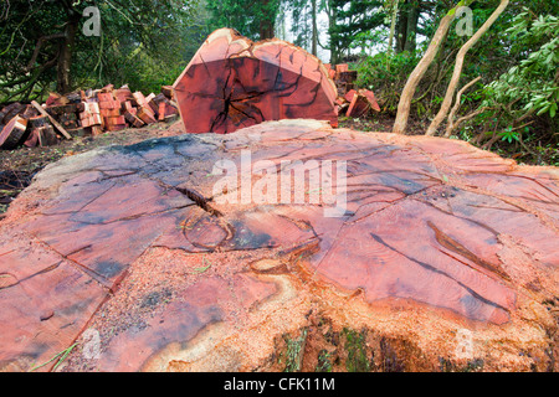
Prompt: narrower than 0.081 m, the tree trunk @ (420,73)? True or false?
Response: False.

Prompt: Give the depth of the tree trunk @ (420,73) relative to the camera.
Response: ~3.77 m.

